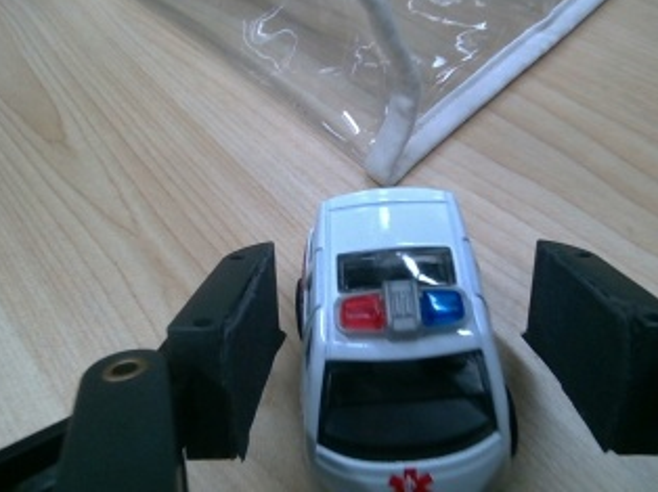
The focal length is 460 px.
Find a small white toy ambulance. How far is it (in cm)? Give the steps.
Location: (407, 411)
Edge pixels: (305, 347), (491, 336)
Apparent span = √((491 − 305)² + (347 − 336)²) = 186 px
Physical span ≈ 3.1 cm
Distance = focal length × physical span ÷ apparent span = 460 × 3.1 ÷ 186 = 7.7 cm
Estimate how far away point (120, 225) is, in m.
0.14
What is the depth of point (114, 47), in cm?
18.7
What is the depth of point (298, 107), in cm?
16.4
